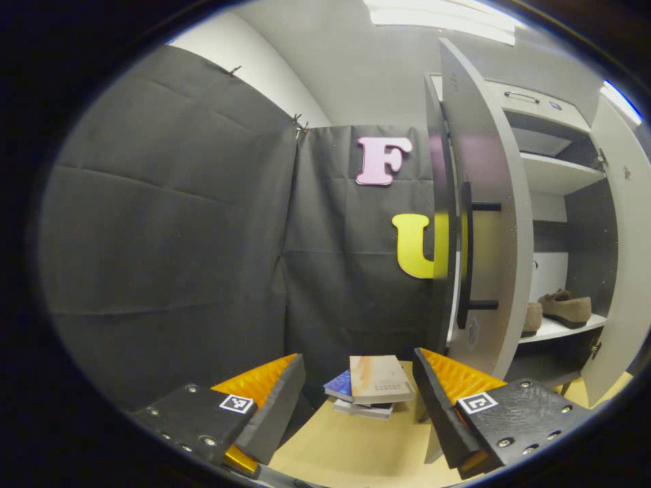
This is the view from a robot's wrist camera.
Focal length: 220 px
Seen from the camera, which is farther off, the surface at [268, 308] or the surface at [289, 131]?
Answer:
the surface at [289, 131]
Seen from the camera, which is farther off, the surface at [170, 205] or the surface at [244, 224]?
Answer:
the surface at [244, 224]
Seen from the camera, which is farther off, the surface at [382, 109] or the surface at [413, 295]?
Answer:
the surface at [382, 109]
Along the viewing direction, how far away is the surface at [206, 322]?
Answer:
about 644 mm
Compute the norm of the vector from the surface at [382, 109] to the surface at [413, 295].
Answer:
about 2873 mm
